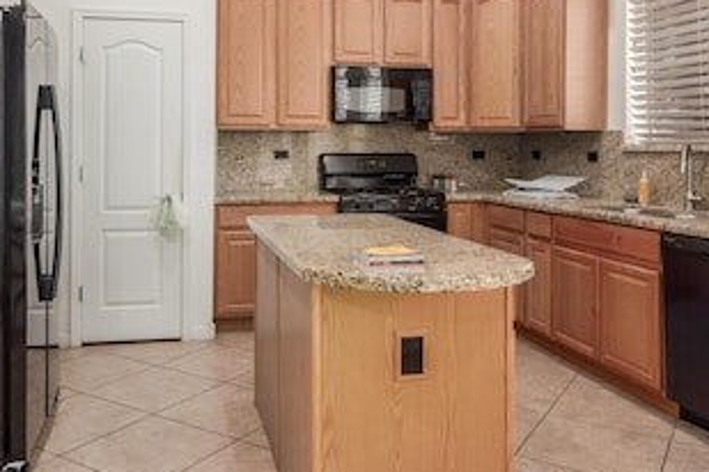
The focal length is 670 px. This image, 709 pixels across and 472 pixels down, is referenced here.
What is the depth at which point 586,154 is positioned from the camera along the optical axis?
15.6 feet

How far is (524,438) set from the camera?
3.10 m

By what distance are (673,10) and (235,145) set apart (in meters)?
3.00

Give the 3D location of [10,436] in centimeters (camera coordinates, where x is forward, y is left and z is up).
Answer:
(247, 126, -72)

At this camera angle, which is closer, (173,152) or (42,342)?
(42,342)

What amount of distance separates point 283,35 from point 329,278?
10.5 feet

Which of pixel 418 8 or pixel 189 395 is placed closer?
pixel 189 395

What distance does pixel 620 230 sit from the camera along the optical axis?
348 centimetres

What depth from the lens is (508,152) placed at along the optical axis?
18.2 ft

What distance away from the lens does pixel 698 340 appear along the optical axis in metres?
3.06

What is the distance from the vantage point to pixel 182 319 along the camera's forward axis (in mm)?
4407

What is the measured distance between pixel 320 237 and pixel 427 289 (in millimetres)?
803

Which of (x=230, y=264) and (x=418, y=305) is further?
(x=230, y=264)

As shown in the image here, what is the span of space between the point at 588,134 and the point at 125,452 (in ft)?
11.7

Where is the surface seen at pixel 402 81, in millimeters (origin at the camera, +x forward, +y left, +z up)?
(4902, -350, 1160)

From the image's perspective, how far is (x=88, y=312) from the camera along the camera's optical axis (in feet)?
13.9

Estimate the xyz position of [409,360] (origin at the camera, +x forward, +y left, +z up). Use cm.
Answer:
(203, -15, -35)

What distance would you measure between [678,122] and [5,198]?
3584 mm

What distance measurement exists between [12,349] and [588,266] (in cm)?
285

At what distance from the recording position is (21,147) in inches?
91.0

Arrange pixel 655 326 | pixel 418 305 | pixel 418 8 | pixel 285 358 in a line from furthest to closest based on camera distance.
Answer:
pixel 418 8 → pixel 655 326 → pixel 285 358 → pixel 418 305

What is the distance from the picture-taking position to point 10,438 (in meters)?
2.48

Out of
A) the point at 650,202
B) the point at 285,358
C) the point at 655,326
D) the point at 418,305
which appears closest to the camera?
the point at 418,305
